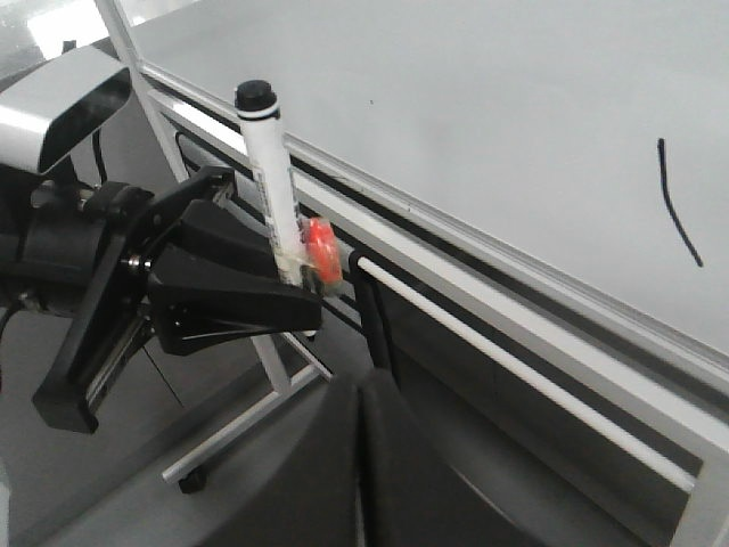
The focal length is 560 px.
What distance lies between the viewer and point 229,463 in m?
1.067

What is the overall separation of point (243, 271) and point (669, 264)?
18.4 centimetres

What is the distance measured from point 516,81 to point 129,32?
1.899ft

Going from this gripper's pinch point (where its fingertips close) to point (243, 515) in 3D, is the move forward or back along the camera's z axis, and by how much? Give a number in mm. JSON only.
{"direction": "back", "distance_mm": 51}

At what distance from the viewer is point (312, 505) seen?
0.068 meters

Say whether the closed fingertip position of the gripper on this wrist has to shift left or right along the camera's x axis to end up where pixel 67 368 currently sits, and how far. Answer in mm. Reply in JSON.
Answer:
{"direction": "left", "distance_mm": 111}

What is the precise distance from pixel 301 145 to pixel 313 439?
40.4 cm

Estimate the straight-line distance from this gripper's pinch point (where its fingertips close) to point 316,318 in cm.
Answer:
12.1

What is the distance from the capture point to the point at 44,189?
0.824 ft

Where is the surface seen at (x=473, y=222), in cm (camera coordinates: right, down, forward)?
(6.2, -2.3, 33.1)

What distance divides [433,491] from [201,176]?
271mm

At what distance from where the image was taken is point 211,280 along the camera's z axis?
22.8 centimetres

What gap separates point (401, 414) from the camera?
0.092 metres

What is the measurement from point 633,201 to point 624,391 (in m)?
0.097

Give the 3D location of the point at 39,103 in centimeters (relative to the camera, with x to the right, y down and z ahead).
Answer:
(-12.0, -5.8, 20.5)

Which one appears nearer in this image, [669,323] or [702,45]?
[702,45]

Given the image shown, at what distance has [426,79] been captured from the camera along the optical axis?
0.319 m

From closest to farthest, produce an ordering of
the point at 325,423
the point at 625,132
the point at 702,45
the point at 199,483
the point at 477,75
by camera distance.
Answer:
the point at 325,423 → the point at 702,45 → the point at 625,132 → the point at 477,75 → the point at 199,483

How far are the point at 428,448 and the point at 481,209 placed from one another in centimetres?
25.0

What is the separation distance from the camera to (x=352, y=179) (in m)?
0.426

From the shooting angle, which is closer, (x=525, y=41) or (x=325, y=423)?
(x=325, y=423)

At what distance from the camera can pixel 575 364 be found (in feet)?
0.984

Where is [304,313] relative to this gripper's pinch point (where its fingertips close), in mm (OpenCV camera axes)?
(-28, -10, 116)

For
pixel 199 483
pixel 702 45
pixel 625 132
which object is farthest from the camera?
pixel 199 483

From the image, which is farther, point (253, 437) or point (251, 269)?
point (253, 437)

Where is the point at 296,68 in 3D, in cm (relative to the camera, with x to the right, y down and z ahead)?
(-5.6, -15.0, 43.5)

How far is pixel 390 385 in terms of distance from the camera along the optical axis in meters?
0.103
